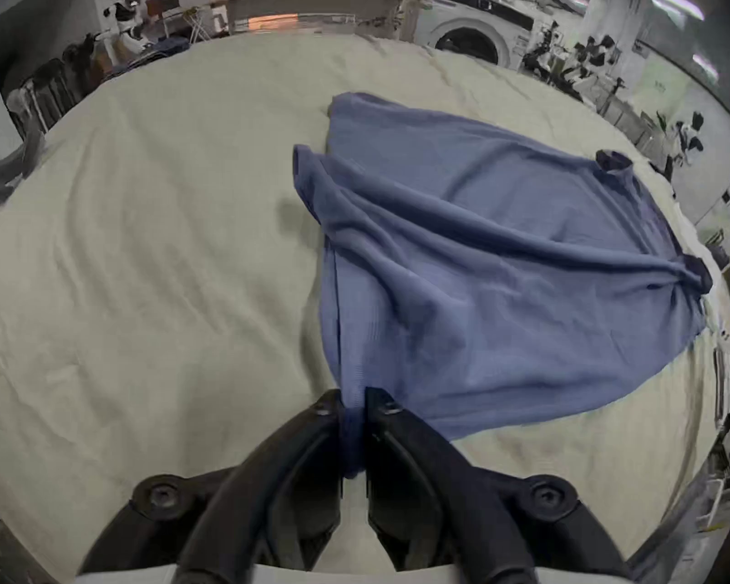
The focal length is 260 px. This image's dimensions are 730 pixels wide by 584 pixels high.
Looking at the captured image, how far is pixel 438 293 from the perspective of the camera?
16.5cm

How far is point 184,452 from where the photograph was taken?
9.4 centimetres

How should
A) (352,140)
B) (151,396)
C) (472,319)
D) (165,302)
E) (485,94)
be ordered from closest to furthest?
(151,396) < (165,302) < (472,319) < (352,140) < (485,94)

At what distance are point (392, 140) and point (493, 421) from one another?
261 mm

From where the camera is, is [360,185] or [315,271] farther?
[360,185]

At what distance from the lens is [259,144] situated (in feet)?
0.61

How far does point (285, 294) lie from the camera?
14.0cm

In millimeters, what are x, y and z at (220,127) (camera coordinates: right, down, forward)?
(-142, -162, 194)

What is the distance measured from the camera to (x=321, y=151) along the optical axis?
0.634 ft

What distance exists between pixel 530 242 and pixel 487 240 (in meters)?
0.04

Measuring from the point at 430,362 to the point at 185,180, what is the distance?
9.03 inches

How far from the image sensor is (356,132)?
0.21 meters

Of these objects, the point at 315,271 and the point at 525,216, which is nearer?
the point at 315,271

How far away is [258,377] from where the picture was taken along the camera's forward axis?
119mm

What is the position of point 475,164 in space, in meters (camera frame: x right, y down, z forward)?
(0.113, -0.126, 0.225)

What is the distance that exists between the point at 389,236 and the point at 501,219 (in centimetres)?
11.7

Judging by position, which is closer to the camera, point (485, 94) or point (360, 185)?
point (360, 185)

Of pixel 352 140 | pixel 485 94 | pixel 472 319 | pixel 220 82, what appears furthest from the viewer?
pixel 485 94

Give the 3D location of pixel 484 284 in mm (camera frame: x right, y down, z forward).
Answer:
(93, -5, 188)

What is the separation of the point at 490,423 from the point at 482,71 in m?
0.69

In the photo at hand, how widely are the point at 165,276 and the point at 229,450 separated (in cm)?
10.8

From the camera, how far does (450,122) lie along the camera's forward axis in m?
0.24

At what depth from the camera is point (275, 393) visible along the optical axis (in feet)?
0.39
